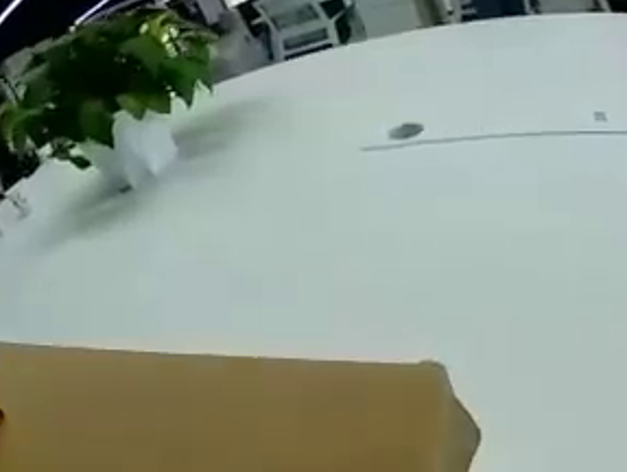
Operator: From where this photo was taken, how far away is the point at (36, 103)?
Robot: Roughly 60.8 cm from the viewpoint.
Operator: From where this photo was taken, how far away is the point at (184, 409)?
Robot: Roughly 14.4 cm from the viewpoint.
Operator: From where this photo was taken, how far away is the point at (542, 164)?
Robot: Roughly 36.1 cm from the viewpoint.
